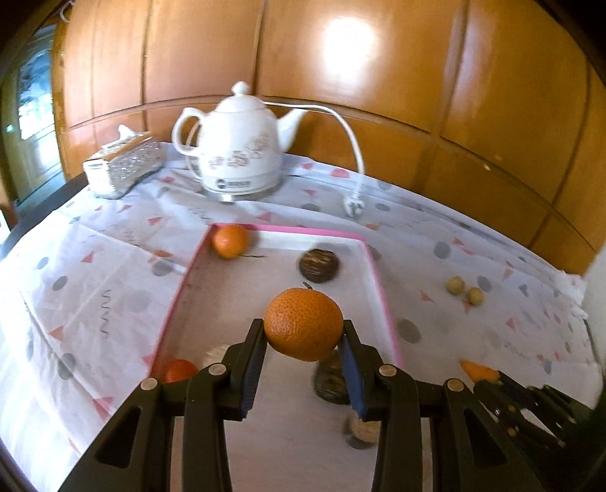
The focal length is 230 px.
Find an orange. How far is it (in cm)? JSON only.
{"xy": [302, 321], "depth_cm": 10.5}
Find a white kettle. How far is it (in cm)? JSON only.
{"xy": [242, 142], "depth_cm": 30.4}
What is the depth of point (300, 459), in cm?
12.2
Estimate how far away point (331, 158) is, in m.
0.45
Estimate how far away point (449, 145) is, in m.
0.35
